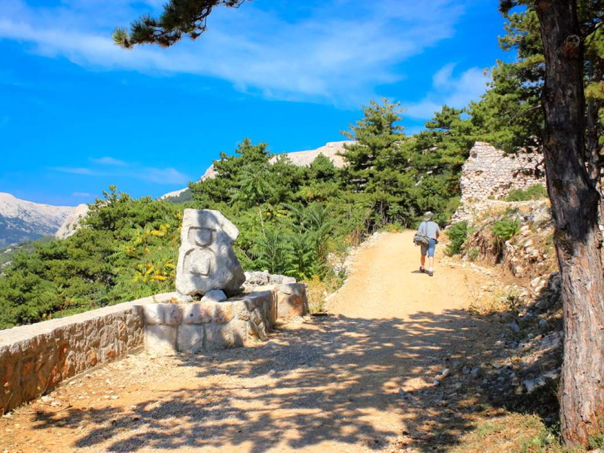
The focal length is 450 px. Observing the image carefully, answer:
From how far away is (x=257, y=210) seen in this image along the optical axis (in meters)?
14.1

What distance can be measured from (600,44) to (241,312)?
27.9 ft

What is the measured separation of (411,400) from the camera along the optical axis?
4.34m

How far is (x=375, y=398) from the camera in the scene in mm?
4409

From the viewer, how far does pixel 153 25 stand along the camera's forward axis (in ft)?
15.7

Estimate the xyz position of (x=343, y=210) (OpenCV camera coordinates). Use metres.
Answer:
(1.84, -0.69, 19.92)

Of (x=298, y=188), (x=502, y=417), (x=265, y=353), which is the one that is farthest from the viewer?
(x=298, y=188)

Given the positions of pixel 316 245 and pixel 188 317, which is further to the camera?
pixel 316 245

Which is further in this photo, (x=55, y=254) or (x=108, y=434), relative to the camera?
(x=55, y=254)

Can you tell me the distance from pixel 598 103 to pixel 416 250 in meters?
7.27

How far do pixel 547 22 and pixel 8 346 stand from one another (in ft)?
16.4

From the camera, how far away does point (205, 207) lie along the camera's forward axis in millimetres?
19678

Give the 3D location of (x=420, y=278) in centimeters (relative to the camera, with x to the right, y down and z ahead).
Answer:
(301, 132, 1137)

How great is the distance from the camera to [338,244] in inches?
567

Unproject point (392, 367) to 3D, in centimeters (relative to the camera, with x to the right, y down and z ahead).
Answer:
(107, 168, 533)

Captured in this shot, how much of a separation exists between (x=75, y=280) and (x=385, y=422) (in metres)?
14.7

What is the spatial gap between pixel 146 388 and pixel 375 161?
2048 centimetres

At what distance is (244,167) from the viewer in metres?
18.0

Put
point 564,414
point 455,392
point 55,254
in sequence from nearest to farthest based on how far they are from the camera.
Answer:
1. point 564,414
2. point 455,392
3. point 55,254

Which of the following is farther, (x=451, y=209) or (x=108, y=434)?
(x=451, y=209)

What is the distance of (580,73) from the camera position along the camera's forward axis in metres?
3.04

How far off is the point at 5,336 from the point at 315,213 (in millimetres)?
9719

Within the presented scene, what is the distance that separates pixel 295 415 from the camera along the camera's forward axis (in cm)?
407
